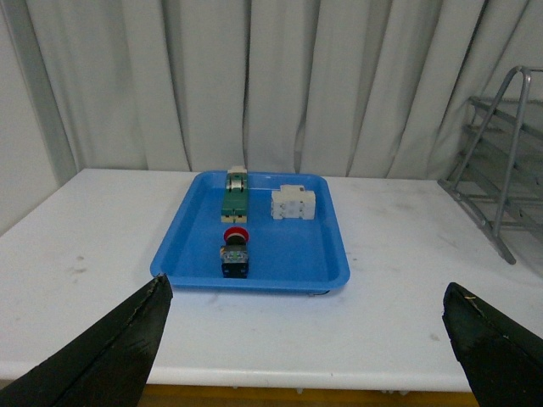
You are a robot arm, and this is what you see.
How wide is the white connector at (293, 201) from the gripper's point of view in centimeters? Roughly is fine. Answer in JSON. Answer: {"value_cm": 8}
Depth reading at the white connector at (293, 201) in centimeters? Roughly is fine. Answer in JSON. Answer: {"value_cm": 59}
